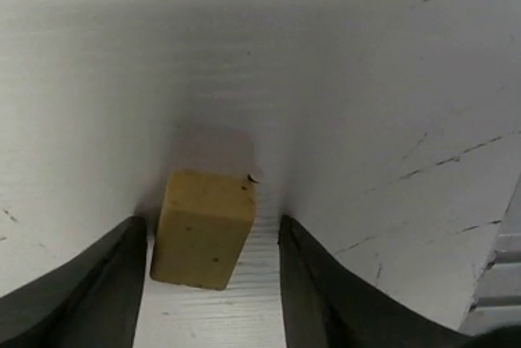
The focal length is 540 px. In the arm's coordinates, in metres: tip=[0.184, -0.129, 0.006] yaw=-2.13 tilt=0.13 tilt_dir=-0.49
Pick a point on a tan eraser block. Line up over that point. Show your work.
Tan eraser block: at (208, 210)
Where the gripper would land: (211, 229)
Gap right in the image ≈ 0.000 m
Gap up in the image ≈ 0.019 m
Image right, in the arm's axes = (cos(yaw), sin(yaw)) = (cos(-2.13), sin(-2.13)) = (-0.531, -0.848)
Image up, in the arm's axes = (-sin(yaw), cos(yaw)) = (0.848, -0.531)
Move = gap right × image right + gap up × image up = 0.000 × (-0.531, -0.848) + 0.019 × (0.848, -0.531) = (0.016, -0.010) m
Goal = tip + move = (0.184, -0.129) + (0.016, -0.010) = (0.200, -0.139) m
Length of the move = √(0.016² + (-0.010)²) = 0.019 m
Lined up to begin with (within 0.02 m)? 0.019 < 0.02, so yes
